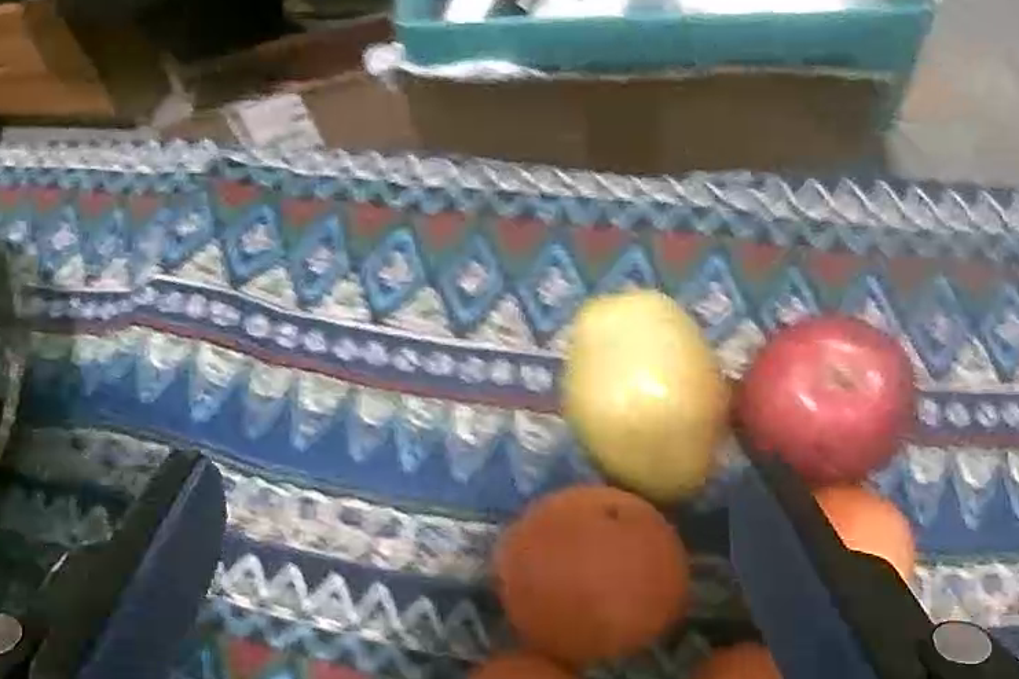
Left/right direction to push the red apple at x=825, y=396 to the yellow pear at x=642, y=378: left.
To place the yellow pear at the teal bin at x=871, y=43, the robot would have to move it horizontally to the right in the image.
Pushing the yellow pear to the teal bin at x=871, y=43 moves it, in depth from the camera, farther
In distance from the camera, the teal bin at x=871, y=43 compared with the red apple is farther.
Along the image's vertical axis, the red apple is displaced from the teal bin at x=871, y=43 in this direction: down.
